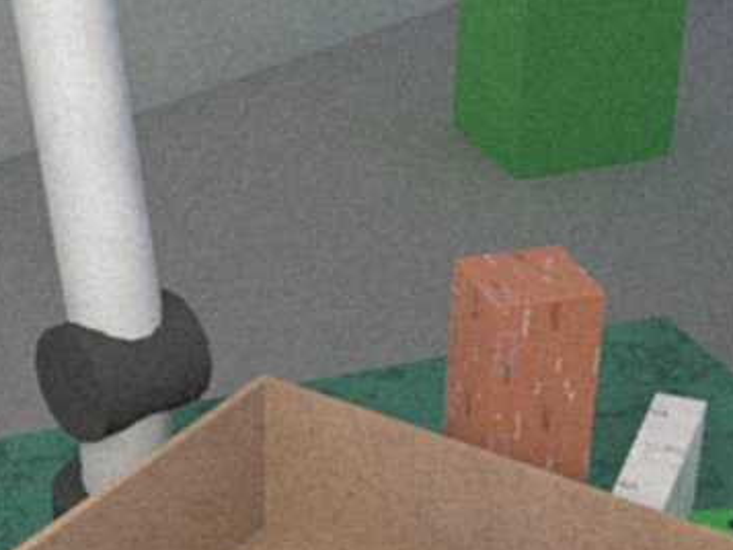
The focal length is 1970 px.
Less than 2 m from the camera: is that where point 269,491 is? yes
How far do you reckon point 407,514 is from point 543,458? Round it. 0.1 m
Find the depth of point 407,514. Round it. 1.3 m
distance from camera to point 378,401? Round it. 1.5 m
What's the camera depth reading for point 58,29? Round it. 1.2 m
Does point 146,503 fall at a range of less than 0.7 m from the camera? no
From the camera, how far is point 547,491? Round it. 1.2 m
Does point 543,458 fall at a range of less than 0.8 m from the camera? no
